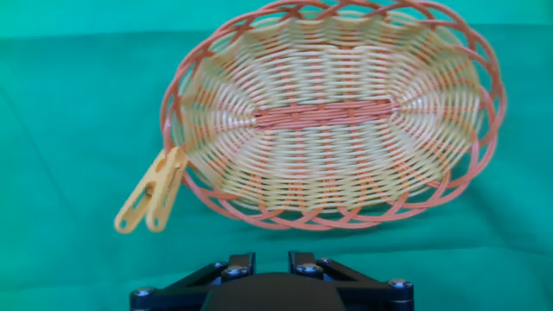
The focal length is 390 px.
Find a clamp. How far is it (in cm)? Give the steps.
Position in the image: (152, 198)
Opposite edges: (139, 183), (173, 205)
Apparent size = sqrt((173 - 139)**2 + (205 - 183)**2) = 40 px
Actual size ~ 2.4 cm
Distance = focal length * actual size / apparent size = 390 * 2.4 / 40 = 23.4 cm
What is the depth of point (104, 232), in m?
0.304
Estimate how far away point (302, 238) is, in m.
0.306
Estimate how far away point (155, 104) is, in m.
0.289
